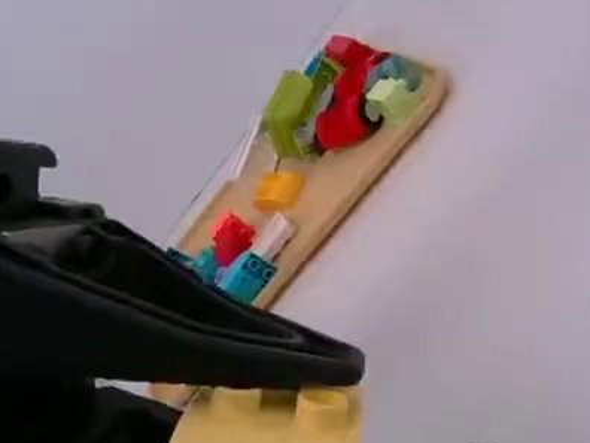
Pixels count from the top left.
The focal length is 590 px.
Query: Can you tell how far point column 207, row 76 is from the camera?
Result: About 77.8 centimeters.
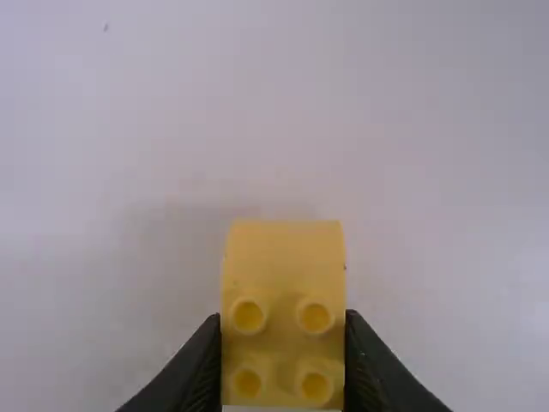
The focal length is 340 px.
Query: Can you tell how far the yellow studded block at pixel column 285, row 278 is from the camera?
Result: About 8.4 centimeters.
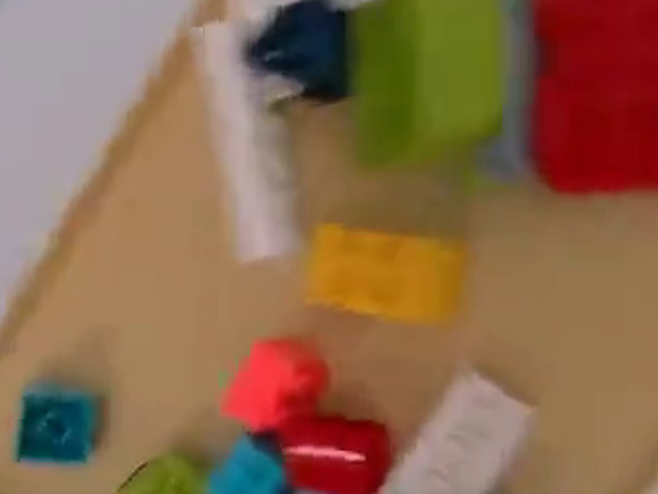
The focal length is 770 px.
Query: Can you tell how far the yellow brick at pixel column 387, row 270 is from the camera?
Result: About 29.0 centimeters.
